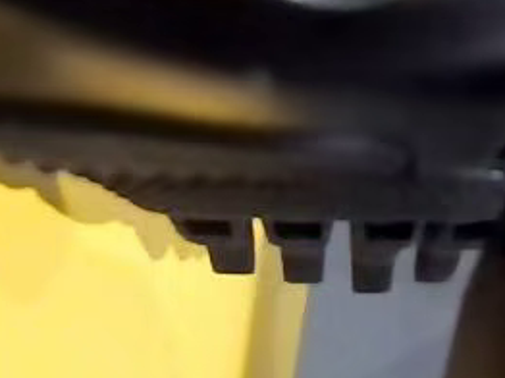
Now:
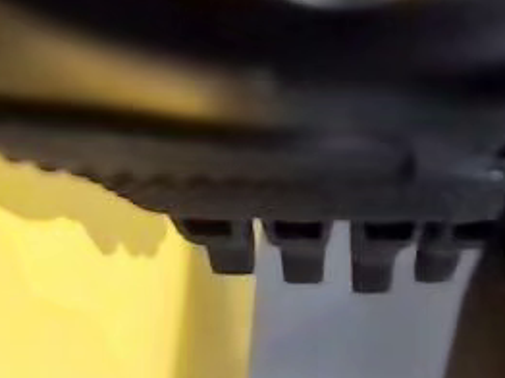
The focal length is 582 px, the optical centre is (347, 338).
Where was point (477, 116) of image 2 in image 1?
on the gripper
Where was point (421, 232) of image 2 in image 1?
on the gripper
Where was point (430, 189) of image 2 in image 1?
on the gripper
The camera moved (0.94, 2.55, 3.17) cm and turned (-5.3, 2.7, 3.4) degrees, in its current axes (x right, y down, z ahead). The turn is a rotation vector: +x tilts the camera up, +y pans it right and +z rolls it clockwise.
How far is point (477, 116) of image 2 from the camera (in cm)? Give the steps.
Same point in image 1: it moves with the camera, so can't triangulate
Depth ≈ 4.5 cm
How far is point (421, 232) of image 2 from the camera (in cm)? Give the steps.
Same point in image 1: it moves with the camera, so can't triangulate
Depth ≈ 9.6 cm
